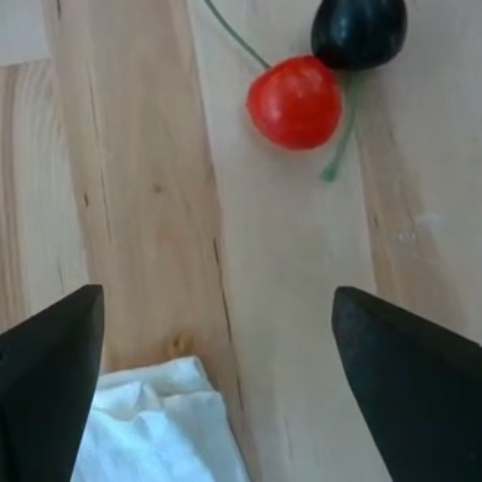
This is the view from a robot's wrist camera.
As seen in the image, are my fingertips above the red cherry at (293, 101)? No.
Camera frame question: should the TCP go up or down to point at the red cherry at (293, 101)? Up.
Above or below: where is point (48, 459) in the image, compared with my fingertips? Below.
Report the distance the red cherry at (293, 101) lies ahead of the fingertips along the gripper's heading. 1.3 inches.
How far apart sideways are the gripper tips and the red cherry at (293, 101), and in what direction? 0.8 inches right.
